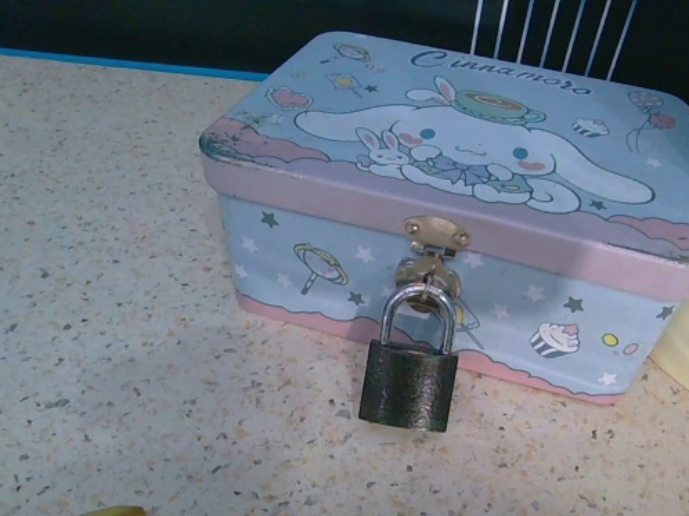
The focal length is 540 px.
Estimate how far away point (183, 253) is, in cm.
25.1
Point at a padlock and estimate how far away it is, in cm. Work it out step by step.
Position in the image: (408, 376)
Edge pixels: (401, 426), (425, 284)
Apparent span = √((425 - 401)² + (426 - 284)²) = 144 px
Physical span ≈ 5.0 cm
Distance = focal length · physical span / apparent span = 540 · 5.0 / 144 = 18.8 cm
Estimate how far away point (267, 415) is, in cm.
19.6
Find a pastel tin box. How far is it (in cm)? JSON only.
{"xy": [569, 174], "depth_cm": 18.9}
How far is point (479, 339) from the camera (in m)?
0.20
